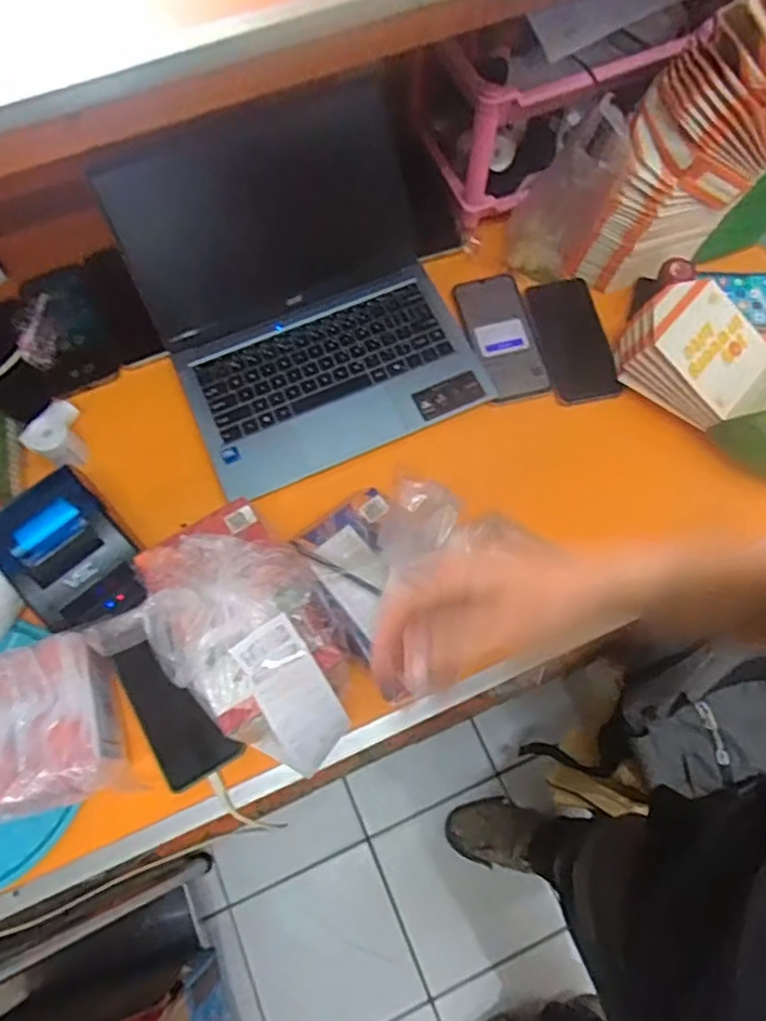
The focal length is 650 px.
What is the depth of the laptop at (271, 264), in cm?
71.7
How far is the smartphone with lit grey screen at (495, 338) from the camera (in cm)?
76.5
